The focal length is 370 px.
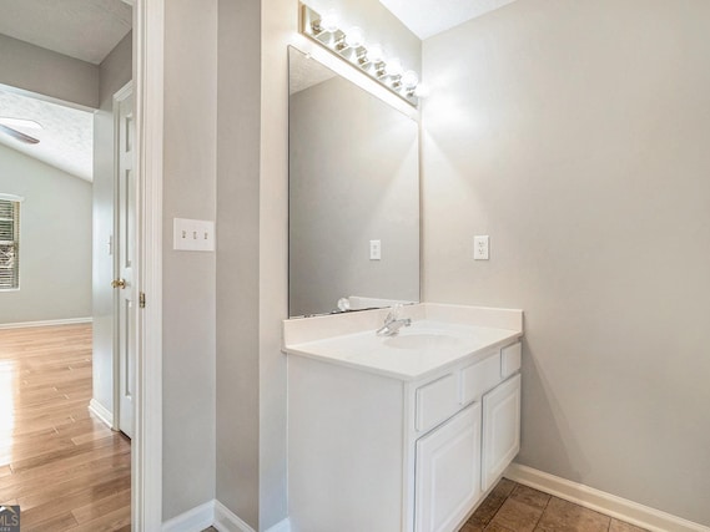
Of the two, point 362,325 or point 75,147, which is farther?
point 75,147

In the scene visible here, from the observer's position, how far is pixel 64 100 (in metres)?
2.38

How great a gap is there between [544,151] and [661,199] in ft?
1.65

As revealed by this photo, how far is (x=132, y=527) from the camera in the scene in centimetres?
137

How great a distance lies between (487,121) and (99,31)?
2325 millimetres

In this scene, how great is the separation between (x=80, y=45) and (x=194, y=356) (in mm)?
2233

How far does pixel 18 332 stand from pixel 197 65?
625 cm

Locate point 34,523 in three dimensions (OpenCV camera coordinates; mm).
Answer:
(-1310, 1055, 1443)

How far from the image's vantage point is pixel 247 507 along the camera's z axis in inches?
53.8

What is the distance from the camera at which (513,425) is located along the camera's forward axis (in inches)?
69.4

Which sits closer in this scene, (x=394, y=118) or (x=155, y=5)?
(x=155, y=5)

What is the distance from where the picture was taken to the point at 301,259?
1492mm

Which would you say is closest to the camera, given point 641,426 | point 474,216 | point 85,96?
point 641,426

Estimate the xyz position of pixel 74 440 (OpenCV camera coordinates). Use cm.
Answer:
(-171, 107, 217)

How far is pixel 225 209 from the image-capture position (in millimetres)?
1481

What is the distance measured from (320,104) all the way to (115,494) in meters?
2.03

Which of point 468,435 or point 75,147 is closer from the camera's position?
point 468,435

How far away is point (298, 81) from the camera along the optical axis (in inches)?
58.4

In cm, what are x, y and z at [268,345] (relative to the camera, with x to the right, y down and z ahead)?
(-32, 30, 135)

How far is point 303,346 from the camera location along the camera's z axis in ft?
4.67

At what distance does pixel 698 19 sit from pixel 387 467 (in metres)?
2.00

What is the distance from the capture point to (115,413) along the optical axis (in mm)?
2293

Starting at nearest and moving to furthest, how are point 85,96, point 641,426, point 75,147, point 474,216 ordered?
point 641,426, point 474,216, point 85,96, point 75,147
